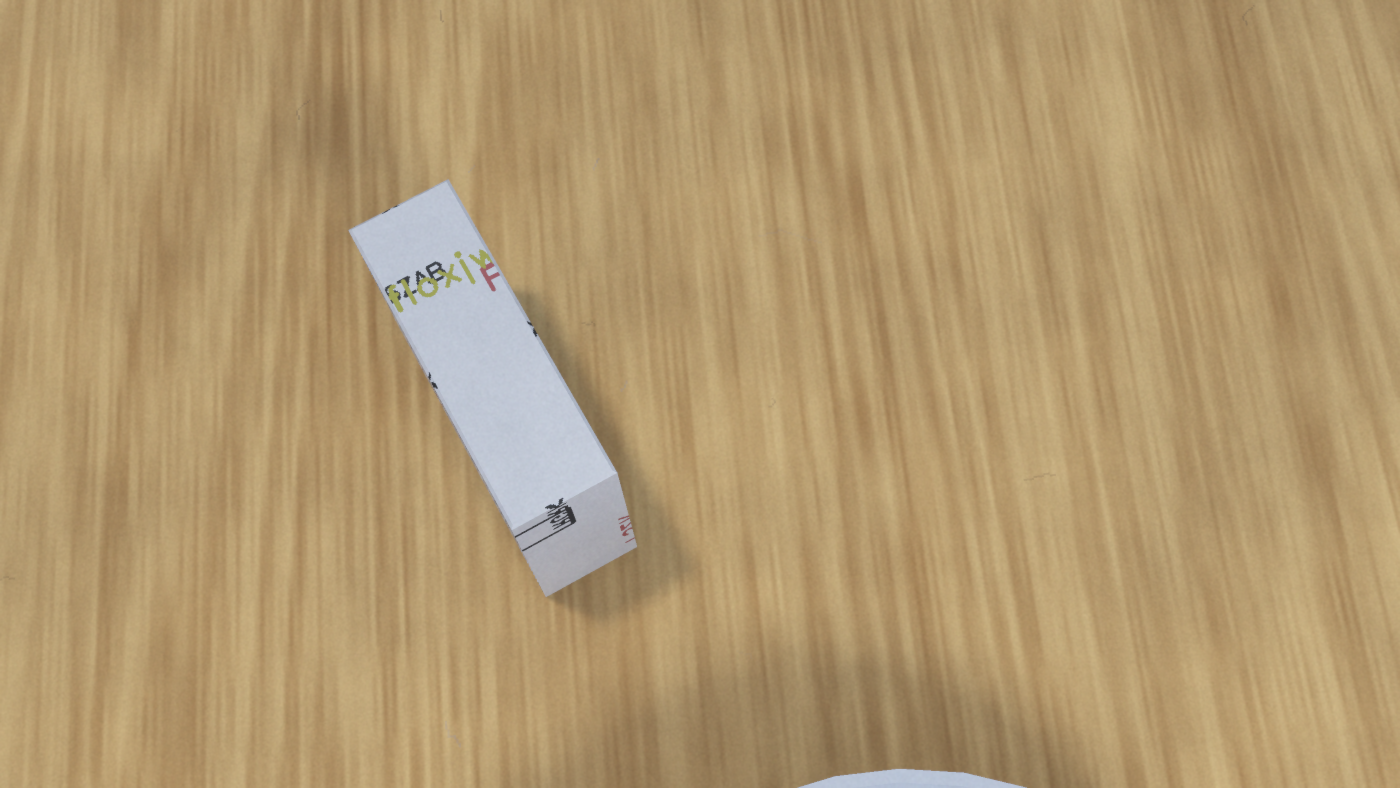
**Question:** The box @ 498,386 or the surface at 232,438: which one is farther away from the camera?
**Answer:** surface at 232,438

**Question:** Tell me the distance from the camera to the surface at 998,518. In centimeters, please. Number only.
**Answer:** 45.8

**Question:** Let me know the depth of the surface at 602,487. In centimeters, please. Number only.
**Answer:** 40.0

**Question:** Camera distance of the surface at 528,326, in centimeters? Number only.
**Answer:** 40.9

